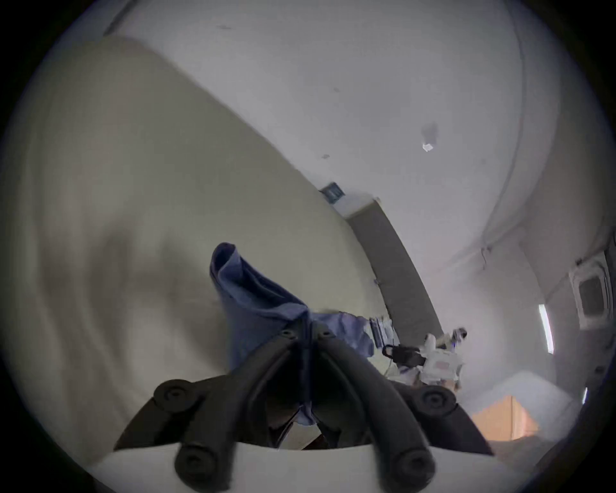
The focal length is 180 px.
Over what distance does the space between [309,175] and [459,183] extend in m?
1.858

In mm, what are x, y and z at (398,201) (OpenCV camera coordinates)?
(897, -458, 1639)

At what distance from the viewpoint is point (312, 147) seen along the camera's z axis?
3.299ft

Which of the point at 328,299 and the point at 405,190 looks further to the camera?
the point at 405,190

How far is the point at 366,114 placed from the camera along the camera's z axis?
2.855 feet

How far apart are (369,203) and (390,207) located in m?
0.391

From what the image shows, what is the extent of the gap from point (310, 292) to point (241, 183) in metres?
0.327

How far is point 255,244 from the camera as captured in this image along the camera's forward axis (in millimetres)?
361

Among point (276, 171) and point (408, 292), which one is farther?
point (408, 292)

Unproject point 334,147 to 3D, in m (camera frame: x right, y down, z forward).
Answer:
(0.162, -0.632, 1.031)

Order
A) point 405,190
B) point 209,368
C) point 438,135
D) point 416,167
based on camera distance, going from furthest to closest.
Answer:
point 405,190 → point 416,167 → point 438,135 → point 209,368

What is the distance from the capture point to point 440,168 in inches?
53.57

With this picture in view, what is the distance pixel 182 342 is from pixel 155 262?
10.1 cm

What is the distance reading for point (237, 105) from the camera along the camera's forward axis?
0.676m

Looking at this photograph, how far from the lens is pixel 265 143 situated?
811 mm

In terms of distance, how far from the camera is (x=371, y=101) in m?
0.798

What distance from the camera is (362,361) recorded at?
0.214 ft

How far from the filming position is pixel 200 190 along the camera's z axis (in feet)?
0.951

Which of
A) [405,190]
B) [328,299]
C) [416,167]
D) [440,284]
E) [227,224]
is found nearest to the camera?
[227,224]

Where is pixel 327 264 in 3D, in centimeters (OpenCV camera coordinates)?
(6.6, 6.0, 63.1)

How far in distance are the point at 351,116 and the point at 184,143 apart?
947 millimetres

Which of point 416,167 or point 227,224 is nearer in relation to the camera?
point 227,224
